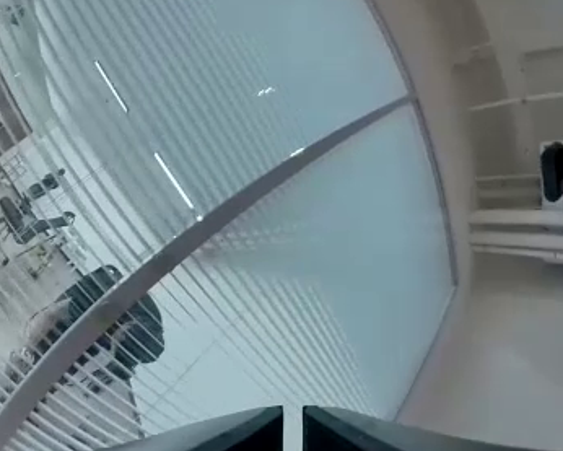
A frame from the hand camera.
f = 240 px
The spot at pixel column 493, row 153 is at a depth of 137.3 cm.
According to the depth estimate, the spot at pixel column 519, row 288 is 112.8 cm from the camera.
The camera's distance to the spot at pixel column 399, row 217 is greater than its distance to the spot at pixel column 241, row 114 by 30.7 cm.
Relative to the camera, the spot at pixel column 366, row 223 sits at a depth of 61.9 cm.
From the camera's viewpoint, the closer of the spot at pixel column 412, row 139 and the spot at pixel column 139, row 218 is the spot at pixel column 139, row 218.
